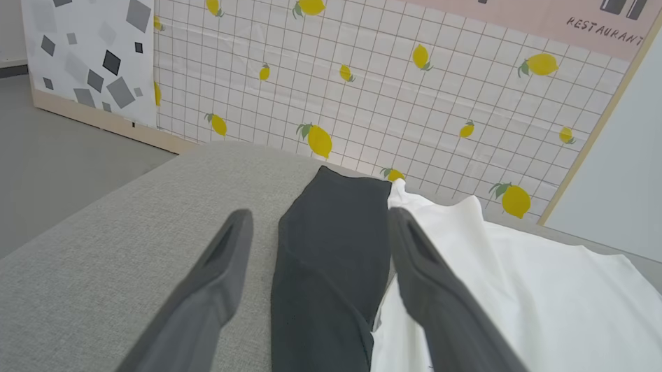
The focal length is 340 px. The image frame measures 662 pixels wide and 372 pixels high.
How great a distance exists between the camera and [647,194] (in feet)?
3.574

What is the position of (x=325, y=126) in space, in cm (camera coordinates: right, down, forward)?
(-1.9, -18.1, 104.6)

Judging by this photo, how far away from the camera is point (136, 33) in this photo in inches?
40.98

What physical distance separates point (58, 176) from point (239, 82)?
2.080ft

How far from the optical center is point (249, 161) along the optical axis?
1.659 feet

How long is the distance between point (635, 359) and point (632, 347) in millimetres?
13

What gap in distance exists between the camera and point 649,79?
964 millimetres

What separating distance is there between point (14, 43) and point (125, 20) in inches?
35.36

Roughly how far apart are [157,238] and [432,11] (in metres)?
0.842

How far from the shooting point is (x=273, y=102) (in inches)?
41.18

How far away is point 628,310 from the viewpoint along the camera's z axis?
1.187 feet

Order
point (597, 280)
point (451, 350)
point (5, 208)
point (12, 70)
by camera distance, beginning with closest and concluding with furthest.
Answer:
point (451, 350) < point (597, 280) < point (5, 208) < point (12, 70)

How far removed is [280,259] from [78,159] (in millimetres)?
1123

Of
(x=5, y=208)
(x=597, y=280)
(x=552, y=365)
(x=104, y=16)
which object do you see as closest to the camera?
(x=552, y=365)

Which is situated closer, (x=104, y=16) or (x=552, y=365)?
(x=552, y=365)

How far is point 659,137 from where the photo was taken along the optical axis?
1018 mm

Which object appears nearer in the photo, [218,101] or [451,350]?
[451,350]

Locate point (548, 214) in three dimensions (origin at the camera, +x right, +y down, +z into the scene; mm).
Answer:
(611, 80, 1008)

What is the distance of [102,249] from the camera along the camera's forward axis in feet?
0.959

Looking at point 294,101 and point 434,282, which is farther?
point 294,101

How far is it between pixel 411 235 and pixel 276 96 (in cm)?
98.4

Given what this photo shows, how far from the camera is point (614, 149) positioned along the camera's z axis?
105.7 centimetres

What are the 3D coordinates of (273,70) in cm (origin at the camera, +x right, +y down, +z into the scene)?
(-17.1, -34.1, 100.6)
